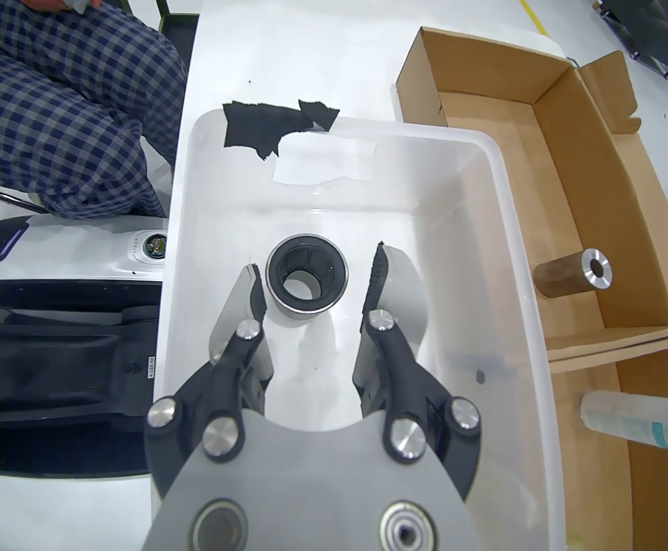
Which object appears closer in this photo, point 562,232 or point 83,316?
point 562,232

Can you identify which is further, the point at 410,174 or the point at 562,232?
the point at 562,232

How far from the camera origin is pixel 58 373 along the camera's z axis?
0.41 meters

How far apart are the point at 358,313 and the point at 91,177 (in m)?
0.43

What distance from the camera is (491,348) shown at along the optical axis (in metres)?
0.16

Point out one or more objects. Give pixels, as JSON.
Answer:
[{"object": "black ring-shaped bearing", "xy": [307, 282]}]

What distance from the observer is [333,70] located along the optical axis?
29.6 centimetres

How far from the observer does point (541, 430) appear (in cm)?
12.0

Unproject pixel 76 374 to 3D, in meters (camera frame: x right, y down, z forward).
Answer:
(-0.443, 0.194, 0.426)

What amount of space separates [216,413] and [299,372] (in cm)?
15.1

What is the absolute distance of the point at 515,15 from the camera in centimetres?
157.7

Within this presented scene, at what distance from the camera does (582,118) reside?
263 millimetres

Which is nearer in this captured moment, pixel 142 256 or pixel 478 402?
pixel 478 402

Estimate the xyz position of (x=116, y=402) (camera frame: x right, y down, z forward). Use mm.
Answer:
(-378, 247, 440)

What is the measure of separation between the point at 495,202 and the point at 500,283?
0.173 ft

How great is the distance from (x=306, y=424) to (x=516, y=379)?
15.1 cm

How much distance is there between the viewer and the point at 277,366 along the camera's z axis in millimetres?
204

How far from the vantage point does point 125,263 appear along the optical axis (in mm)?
430
